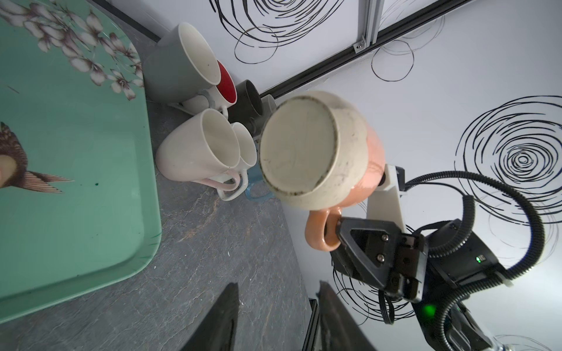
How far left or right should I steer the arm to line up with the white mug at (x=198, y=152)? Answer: Best guess: 10.4 centimetres to the left.
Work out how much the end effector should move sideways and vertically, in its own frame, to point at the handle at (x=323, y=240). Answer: In the gripper's own frame, pointing the fingers straight at the handle at (x=323, y=240) calls for a shift of 4.0 centimetres to the right and 4.0 centimetres down.
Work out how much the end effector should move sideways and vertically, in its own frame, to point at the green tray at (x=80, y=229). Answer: Move the gripper 18.9 centimetres to the left and 3.8 centimetres down.
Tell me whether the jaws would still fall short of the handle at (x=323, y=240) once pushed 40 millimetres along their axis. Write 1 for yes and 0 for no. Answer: 1
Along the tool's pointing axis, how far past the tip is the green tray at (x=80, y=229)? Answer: 8.3 centimetres from the fingertips.
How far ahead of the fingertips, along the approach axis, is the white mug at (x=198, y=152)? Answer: 17.6 centimetres along the approach axis.
